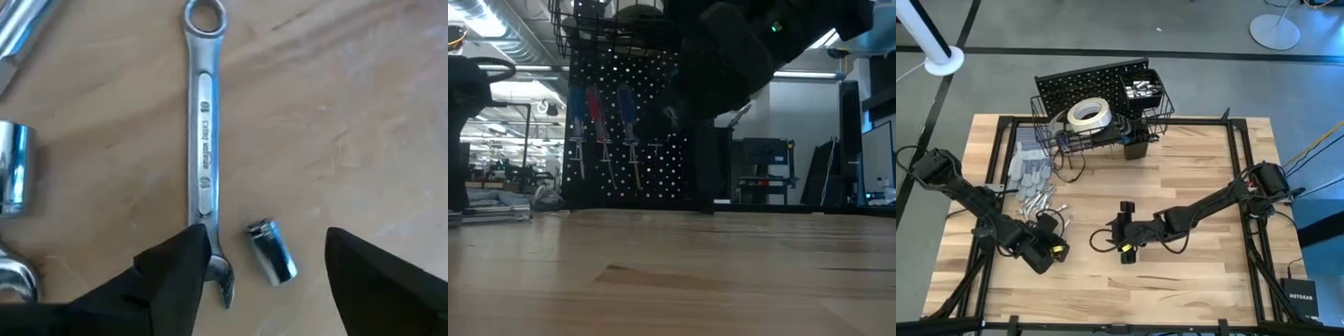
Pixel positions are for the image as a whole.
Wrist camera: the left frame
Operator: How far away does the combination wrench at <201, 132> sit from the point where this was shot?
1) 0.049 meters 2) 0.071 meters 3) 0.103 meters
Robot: 3
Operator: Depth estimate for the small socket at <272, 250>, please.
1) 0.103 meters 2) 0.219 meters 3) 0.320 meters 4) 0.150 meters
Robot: 1
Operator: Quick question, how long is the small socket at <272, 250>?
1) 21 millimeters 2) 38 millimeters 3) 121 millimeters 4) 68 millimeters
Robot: 1
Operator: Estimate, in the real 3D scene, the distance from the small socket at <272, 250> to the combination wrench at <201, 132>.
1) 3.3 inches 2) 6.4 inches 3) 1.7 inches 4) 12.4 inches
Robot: 3
